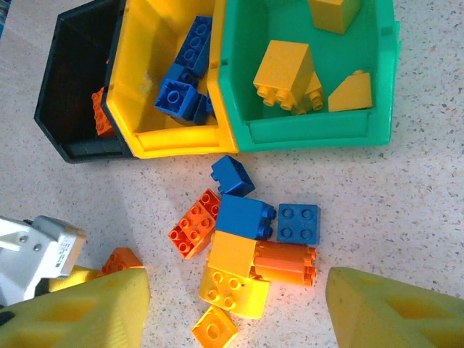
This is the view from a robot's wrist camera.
### What is the forward (approach-axis) distance from the jaw tips to the yellow brick at 283,77?
15.4 centimeters

### displacement to the yellow bin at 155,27, fingertip origin, gripper axes
Left: 9.1 centimeters, up: 8.3 centimeters and forward: 29.3 centimeters

### What lateral and vertical jog brings the TCP onto the line toward the yellow brick at 283,77?
Right: 3.5 centimeters and up: 4.5 centimeters

### Is the hollow blue brick at 229,173 within a radius of 8.7 centimeters around the gripper fingertips?
No

